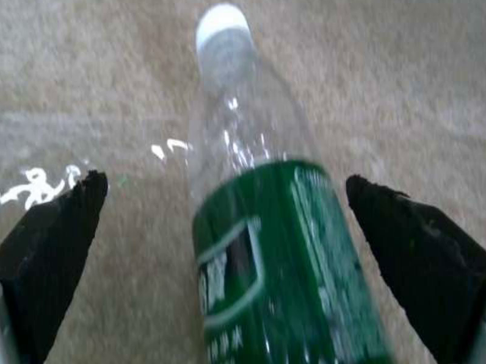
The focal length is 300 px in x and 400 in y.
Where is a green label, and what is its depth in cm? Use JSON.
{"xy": [288, 312], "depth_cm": 8.2}
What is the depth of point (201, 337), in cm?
13.2
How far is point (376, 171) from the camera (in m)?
0.187
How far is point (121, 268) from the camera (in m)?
0.140
